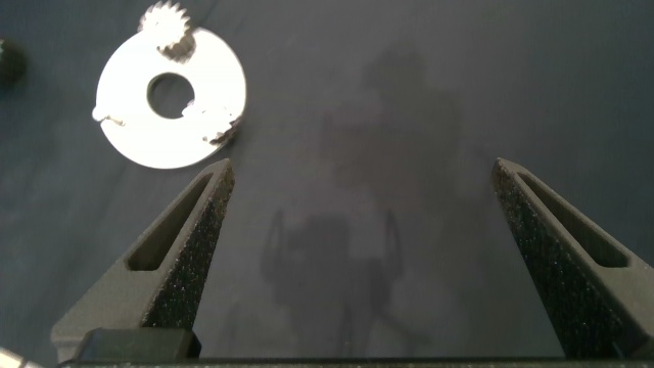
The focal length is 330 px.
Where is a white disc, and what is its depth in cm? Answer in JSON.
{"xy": [172, 97], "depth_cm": 32.1}
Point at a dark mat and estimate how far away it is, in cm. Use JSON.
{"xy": [429, 122], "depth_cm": 32.5}
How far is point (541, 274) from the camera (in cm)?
9.4
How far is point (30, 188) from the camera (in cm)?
31.1
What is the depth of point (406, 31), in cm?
33.2
